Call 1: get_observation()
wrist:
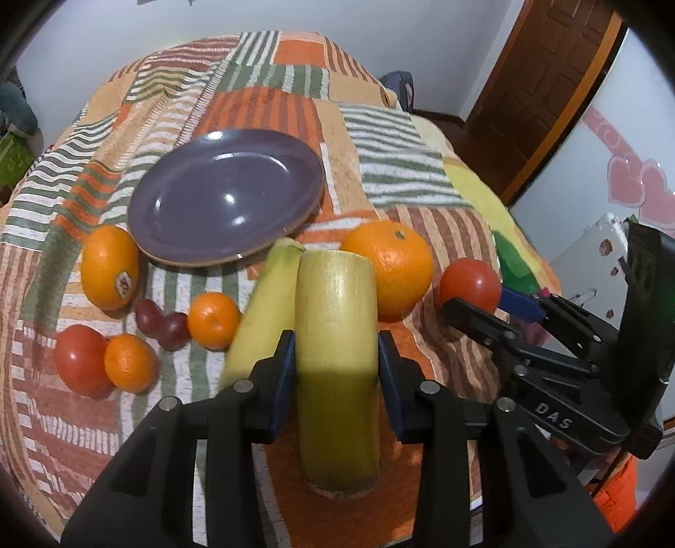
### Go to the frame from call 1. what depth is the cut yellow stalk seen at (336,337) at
9.6 cm

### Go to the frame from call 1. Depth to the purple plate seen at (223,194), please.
21.6 cm

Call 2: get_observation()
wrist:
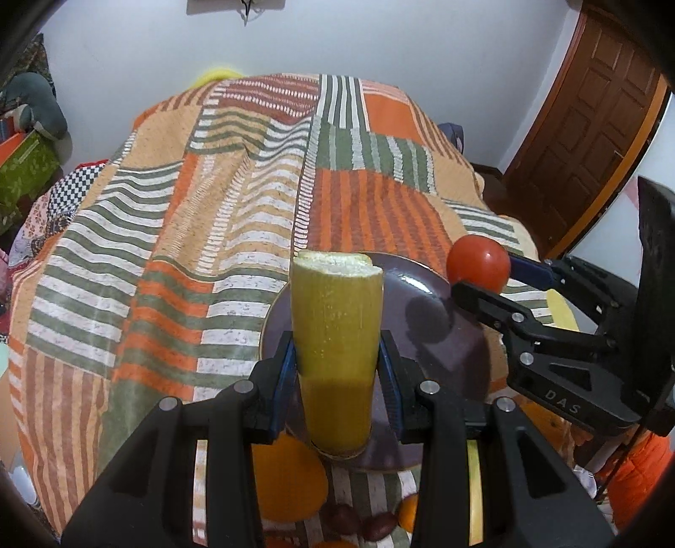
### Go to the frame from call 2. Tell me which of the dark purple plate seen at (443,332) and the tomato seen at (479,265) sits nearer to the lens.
the tomato

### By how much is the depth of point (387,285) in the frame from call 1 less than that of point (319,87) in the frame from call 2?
29.1 cm

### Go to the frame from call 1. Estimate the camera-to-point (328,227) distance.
20.7 cm

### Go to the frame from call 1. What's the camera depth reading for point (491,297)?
14.3 cm

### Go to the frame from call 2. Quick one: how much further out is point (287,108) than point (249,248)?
15.6 cm

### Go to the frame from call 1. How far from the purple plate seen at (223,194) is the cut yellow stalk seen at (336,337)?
18.7 cm

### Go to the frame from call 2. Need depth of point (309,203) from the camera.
29.2 cm

